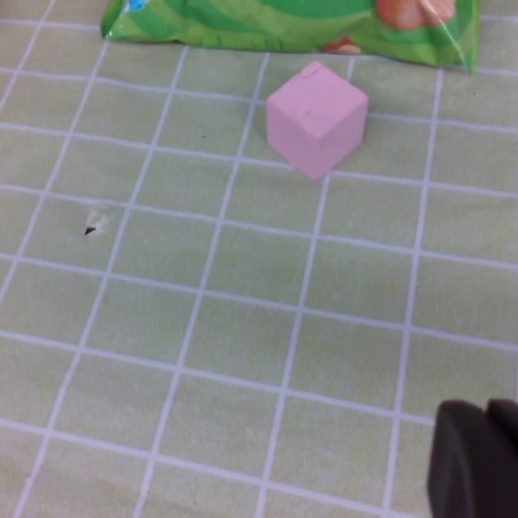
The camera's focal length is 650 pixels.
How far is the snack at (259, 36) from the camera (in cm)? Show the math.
Actual size ≈ 20.1 cm
Edges: (104, 36), (477, 36)
Size in pixels = 477 − 104 = 373 px
Depth = focal length × actual size / size in pixels = 650 × 20.1 / 373 = 35.0 cm
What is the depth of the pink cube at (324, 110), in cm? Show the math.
Actual size ≈ 5.1 cm
Edges: (280, 155), (351, 84)
Size in pixels = √((351 − 280)² + (155 − 84)²) = 100 px
Depth = focal length × actual size / size in pixels = 650 × 5.1 / 100 = 33.1 cm
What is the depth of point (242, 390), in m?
0.29
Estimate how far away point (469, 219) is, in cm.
32.3
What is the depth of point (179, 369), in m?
0.30
